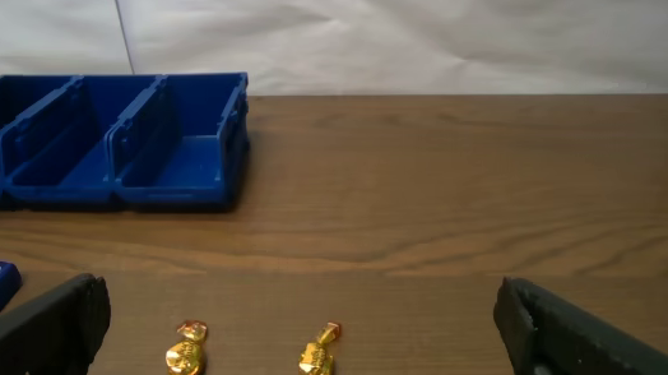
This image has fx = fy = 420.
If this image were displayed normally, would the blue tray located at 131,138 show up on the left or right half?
left
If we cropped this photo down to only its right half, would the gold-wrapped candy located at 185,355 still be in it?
no
